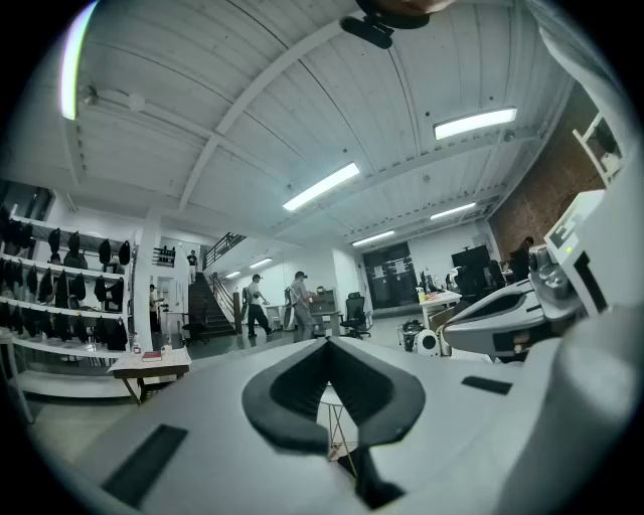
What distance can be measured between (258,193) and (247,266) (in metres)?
3.476

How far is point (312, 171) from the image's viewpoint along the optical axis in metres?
2.006

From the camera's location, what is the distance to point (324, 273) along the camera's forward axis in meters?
3.941

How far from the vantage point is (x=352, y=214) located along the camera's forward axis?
3394 mm

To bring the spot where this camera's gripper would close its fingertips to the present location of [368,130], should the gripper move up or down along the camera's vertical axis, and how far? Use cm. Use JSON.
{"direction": "up", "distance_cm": 157.5}

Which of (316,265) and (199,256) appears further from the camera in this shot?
(199,256)

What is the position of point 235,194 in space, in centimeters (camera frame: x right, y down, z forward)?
(-143.9, -104.6, 214.3)

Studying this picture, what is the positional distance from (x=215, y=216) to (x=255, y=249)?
2233mm

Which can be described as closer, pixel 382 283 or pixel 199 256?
pixel 382 283

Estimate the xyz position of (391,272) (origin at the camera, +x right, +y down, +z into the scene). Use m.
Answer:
(2.273, 0.434, 4.965)

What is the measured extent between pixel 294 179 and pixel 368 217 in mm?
2162

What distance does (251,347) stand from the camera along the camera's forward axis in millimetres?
2442

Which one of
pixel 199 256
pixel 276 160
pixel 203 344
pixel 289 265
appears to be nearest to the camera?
pixel 276 160

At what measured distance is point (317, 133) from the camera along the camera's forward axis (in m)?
1.433

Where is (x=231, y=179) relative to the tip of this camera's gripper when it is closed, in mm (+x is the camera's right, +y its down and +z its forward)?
(-1341, -1196, 1722)

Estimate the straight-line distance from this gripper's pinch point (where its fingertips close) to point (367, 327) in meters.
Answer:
4.351

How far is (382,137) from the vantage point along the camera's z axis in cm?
154.1

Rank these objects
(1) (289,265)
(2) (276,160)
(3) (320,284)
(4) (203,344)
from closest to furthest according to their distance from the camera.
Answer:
(2) (276,160) < (4) (203,344) < (3) (320,284) < (1) (289,265)

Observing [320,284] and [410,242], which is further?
[410,242]

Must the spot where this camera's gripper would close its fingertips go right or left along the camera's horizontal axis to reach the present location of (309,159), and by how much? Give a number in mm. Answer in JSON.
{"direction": "left", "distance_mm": 218}

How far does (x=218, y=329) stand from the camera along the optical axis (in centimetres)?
344.7

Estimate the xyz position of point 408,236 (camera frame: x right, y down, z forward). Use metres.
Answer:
(2.745, -0.753, 4.688)

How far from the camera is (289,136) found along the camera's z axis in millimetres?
1412

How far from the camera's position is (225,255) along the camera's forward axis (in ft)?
15.269

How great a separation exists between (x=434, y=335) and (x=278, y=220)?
3389mm

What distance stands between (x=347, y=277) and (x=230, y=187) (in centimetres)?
347.3

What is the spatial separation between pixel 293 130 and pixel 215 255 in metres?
5.901
